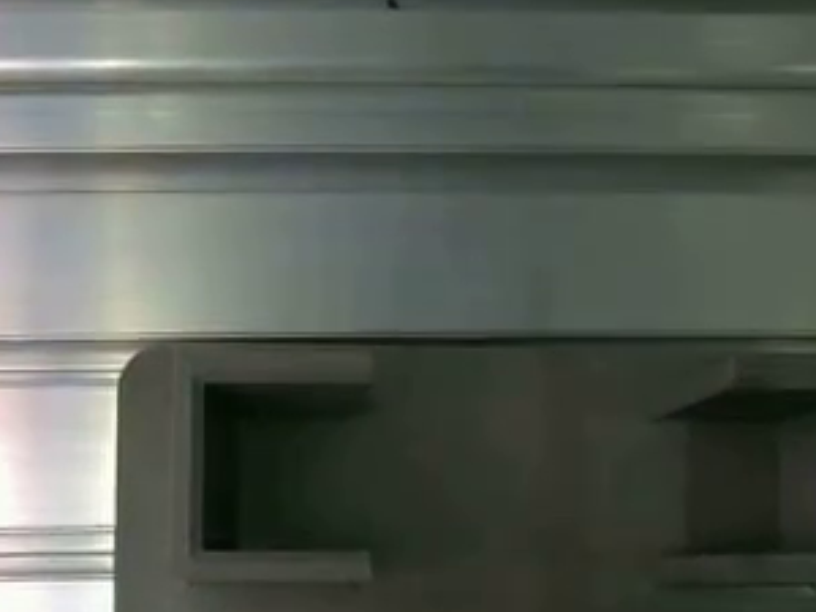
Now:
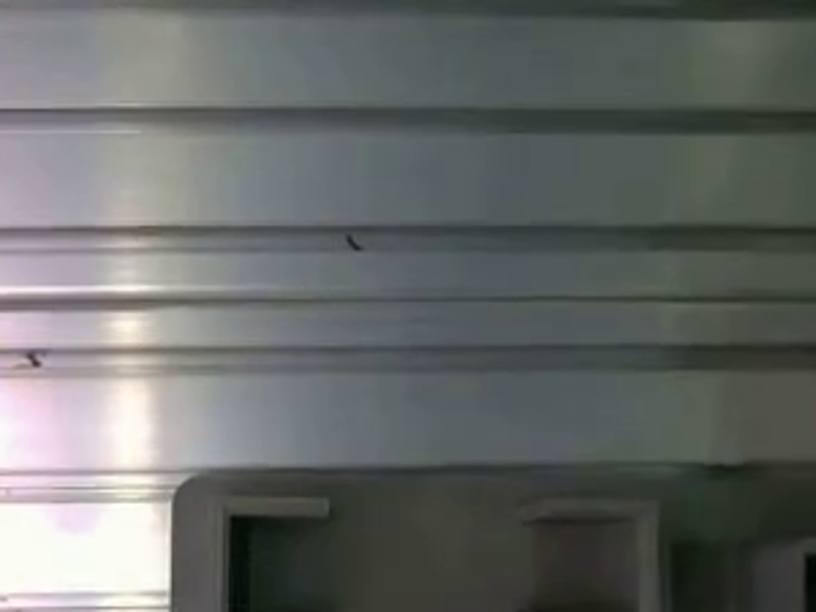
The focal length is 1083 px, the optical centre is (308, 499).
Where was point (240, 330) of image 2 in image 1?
[225, 127]
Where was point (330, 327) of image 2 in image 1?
[362, 124]
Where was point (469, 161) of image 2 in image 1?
out of view
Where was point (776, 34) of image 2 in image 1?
out of view
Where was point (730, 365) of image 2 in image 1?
out of view
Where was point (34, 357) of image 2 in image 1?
out of view
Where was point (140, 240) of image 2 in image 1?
out of view
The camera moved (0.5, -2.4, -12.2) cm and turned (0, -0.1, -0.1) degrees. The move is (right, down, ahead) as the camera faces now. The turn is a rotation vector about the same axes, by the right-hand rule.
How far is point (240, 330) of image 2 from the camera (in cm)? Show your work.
In image 1: (225, 127)
Lens distortion: small
Corrected for the turn = (225, 127) rotated by (0, 0.1, 0.1) degrees = (228, 127)
Parallax in y = 127 - 330 = -203 px
Pixels from centre = 127 - 499 = -372 px
Depth = (focal length × move down - pixels from centre × move ahead) / parallax = (1083 × (-2.4) - (-372) × (-12.2)) / (-203) = (-2599.2 - 4538.4) / (-203) = -7137.6 / (-203) = 35.2 cm
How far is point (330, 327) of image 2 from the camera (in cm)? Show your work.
In image 1: (362, 124)
Lens distortion: small
Corrected for the turn = (362, 124) rotated by (0, 0.1, 0.1) degrees = (365, 124)
Parallax in y = 124 - 327 = -203 px
Pixels from centre = 124 - 499 = -375 px
Depth = (focal length × move down - pixels from centre × move ahead) / parallax = (1083 × (-2.4) - (-375) × (-12.2)) / (-203) = (-2599.2 - 4575) / (-203) = -7174.2 / (-203) = 35.3 cm
